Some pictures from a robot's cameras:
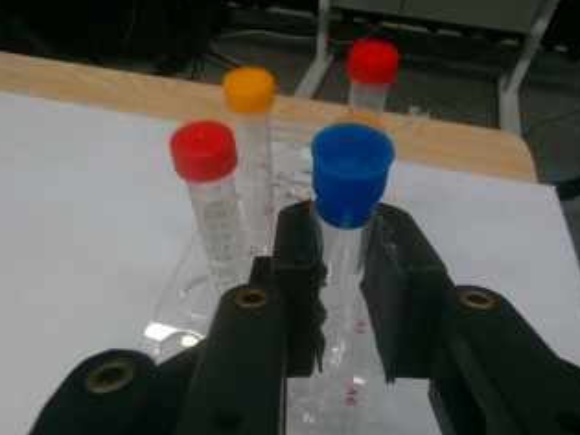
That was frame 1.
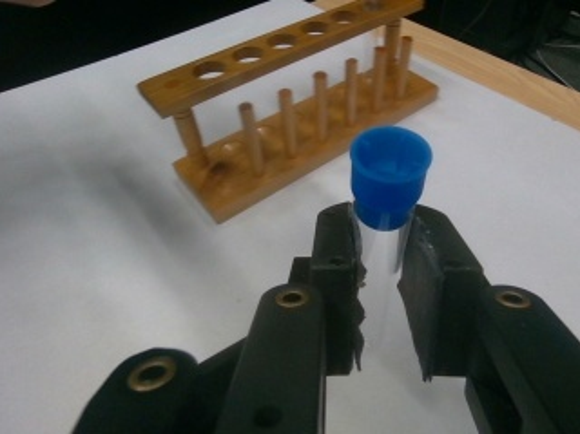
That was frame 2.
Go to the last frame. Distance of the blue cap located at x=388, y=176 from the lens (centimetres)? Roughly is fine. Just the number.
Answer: 6
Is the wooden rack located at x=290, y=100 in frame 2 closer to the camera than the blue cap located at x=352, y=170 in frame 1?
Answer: no
